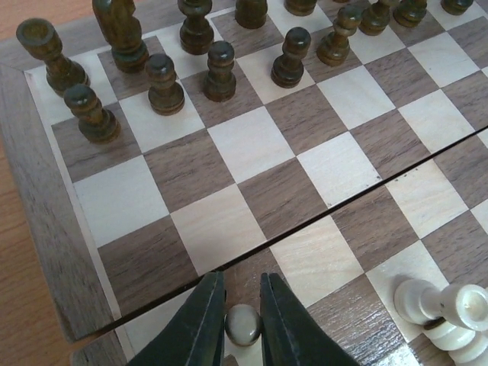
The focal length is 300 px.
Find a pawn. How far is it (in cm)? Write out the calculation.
Position in the image: (287, 72)
Edges: (282, 86), (301, 27)
Size in the image = √((301 - 282)² + (86 - 27)²) = 62 px
True size ≈ 2.7 cm
Distance = focal length · true size / size in the image = 300 · 2.7 / 62 = 13.1 cm
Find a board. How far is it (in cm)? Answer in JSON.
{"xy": [202, 186], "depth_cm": 12.8}
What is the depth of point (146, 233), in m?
0.119
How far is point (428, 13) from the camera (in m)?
0.175
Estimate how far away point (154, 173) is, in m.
0.128
